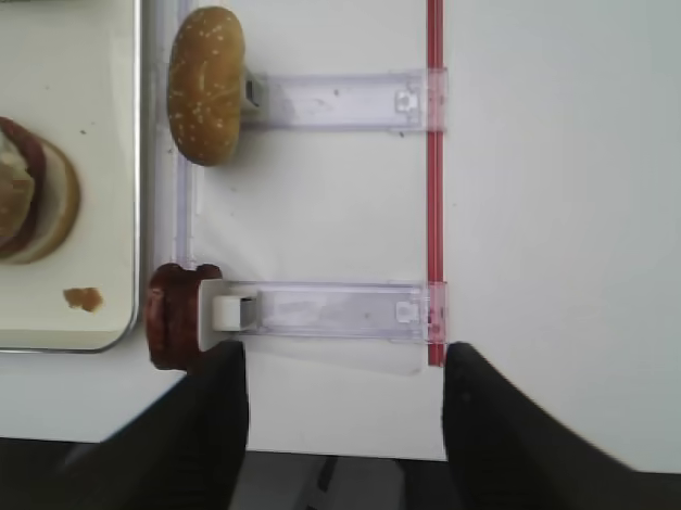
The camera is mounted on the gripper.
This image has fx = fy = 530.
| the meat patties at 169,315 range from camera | 0.29 m |
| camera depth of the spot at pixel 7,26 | 0.36 m |
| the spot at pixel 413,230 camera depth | 0.34 m |
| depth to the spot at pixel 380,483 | 0.34 m |
